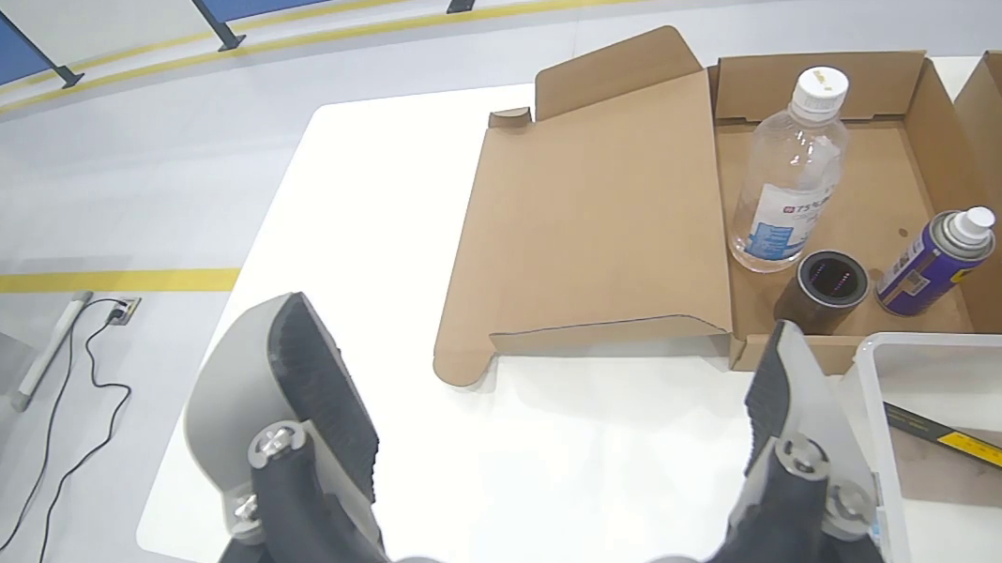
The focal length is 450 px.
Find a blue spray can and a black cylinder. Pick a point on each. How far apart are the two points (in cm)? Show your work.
Blue spray can: pixel (935, 256), depth ≈ 31.0 cm
Black cylinder: pixel (831, 288), depth ≈ 34.8 cm
Difference in the image plane ≈ 6.0 cm
Depth difference = 34.8 - 31.0 = 3.8 cm
Total distance = sqrt(difference in the image plane^2 + depth difference^2) = sqrt(6.0^2 + 3.8^2) = 7.1 cm
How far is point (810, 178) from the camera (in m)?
0.312
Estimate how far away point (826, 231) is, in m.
0.426
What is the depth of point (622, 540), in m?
0.338
